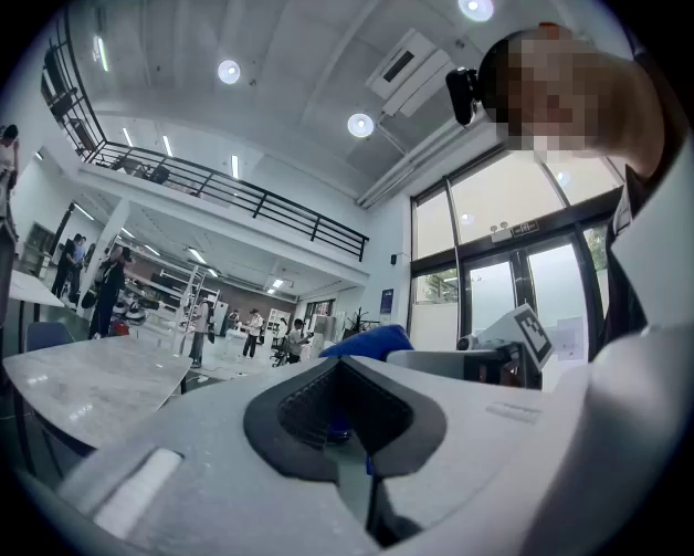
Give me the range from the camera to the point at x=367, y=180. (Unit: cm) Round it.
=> Maybe 449 centimetres.
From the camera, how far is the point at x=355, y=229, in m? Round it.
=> 4.23 metres, roughly.
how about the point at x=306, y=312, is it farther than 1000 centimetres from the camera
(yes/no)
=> No
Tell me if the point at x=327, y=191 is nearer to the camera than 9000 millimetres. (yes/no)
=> Yes
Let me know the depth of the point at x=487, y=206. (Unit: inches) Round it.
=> 84 inches from the camera.
